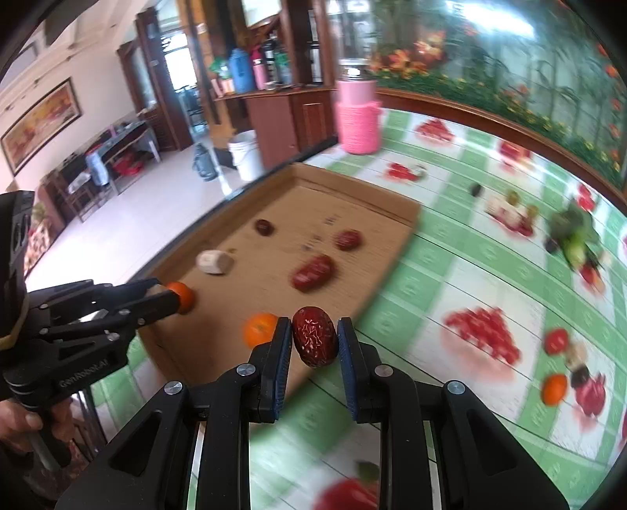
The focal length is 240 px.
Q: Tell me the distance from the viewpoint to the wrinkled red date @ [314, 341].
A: about 11.1 cm
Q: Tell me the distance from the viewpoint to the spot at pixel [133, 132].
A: about 226.4 cm
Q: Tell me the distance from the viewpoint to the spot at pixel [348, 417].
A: about 15.5 cm
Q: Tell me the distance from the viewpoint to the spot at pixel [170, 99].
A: about 242.9 cm
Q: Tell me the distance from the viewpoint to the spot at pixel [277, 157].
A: about 158.0 cm
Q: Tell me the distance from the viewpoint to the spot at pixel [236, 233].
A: about 30.4 cm
